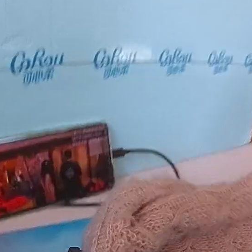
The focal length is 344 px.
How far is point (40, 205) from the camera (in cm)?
32.8
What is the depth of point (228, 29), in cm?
42.1
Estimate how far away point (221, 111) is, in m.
0.469
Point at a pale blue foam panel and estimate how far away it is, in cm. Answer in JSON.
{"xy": [108, 7], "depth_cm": 31.7}
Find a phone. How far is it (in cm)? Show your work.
Location: (35, 172)
Edges: (32, 136), (45, 206)
Size in pixels = sqrt((45 - 32)**2 + (206 - 136)**2) = 71 px
Real size ~ 6.9 cm
Distance = focal length * real size / size in pixels = 344 * 6.9 / 71 = 33.4 cm
